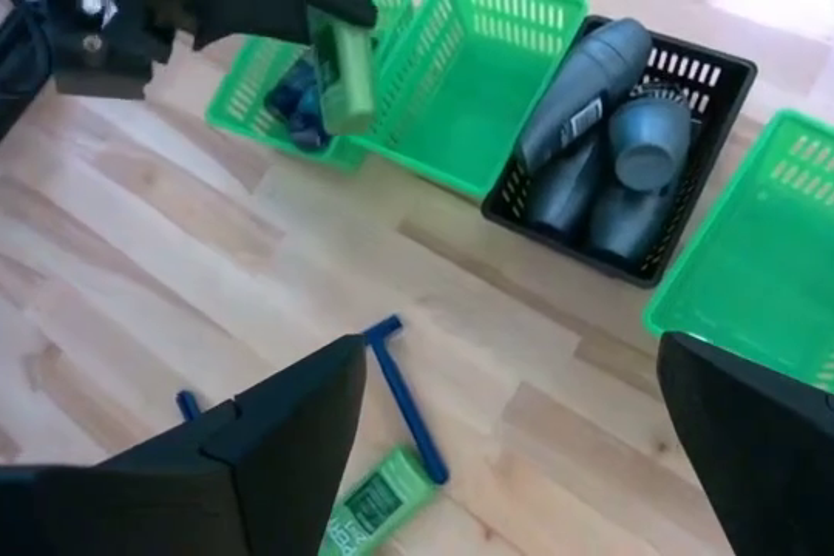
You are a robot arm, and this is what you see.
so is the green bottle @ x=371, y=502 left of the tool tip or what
yes

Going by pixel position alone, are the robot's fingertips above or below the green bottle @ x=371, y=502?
above

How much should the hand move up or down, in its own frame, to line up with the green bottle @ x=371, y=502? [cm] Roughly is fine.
down by 18 cm

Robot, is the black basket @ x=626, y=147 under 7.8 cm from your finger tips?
no

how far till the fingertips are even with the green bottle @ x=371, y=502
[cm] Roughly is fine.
14 cm

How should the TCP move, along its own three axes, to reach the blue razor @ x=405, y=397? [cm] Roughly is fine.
left by 6 cm; down by 14 cm; forward by 19 cm

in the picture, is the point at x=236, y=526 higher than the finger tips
no

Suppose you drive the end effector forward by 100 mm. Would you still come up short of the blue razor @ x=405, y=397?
yes

